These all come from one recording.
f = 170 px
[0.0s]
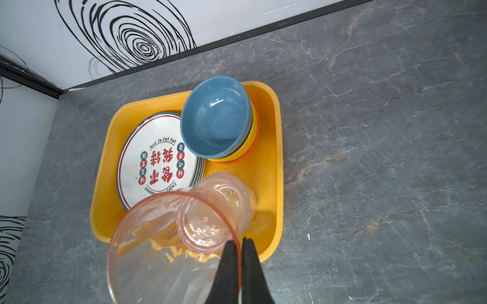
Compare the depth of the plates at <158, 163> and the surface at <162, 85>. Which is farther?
the surface at <162, 85>
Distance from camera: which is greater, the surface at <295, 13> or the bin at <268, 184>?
the surface at <295, 13>
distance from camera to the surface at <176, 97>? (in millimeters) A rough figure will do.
318 millimeters
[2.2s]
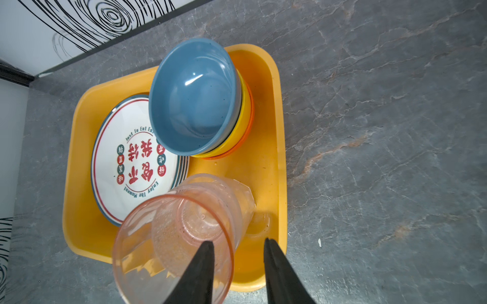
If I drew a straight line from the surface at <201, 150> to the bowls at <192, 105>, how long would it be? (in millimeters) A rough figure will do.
78 millimeters
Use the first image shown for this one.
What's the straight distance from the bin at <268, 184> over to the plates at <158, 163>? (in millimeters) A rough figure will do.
224 millimeters
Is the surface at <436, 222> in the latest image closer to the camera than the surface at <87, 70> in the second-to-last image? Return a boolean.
true
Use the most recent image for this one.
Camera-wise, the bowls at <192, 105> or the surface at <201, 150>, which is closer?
the surface at <201, 150>
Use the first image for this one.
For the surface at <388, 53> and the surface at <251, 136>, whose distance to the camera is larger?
the surface at <388, 53>
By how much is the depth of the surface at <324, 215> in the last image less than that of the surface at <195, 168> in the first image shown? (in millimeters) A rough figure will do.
83 millimeters
